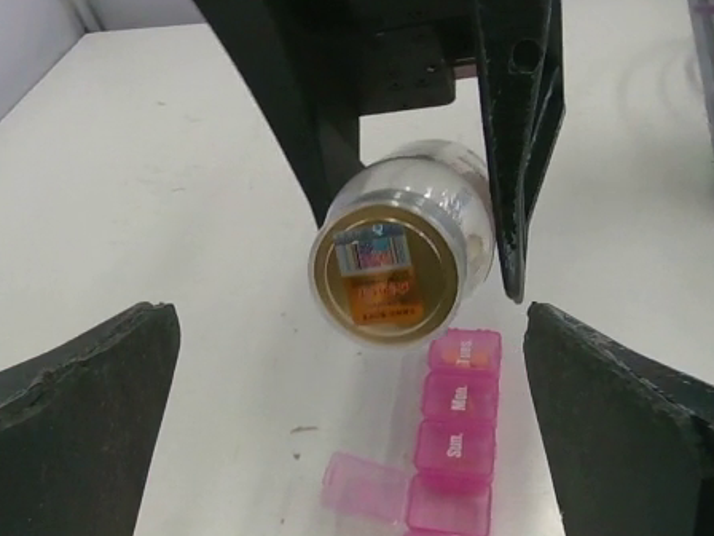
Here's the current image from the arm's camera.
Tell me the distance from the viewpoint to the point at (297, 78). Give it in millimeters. 187 mm
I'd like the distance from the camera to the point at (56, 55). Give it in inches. 30.5 in
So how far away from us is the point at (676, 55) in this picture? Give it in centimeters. 51.3 cm
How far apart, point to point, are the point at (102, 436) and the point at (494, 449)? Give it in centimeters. 24.0 cm
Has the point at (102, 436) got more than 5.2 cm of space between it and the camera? yes
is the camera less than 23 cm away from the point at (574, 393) yes
